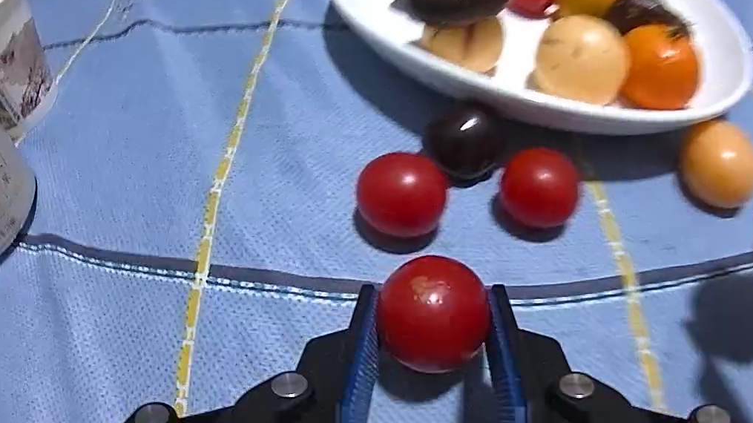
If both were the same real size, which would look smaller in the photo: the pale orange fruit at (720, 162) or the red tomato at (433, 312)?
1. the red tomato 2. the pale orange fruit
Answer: 2
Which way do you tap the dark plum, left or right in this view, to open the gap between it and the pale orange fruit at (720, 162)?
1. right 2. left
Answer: 2
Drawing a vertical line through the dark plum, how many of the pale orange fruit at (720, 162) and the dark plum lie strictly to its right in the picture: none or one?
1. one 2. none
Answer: 1
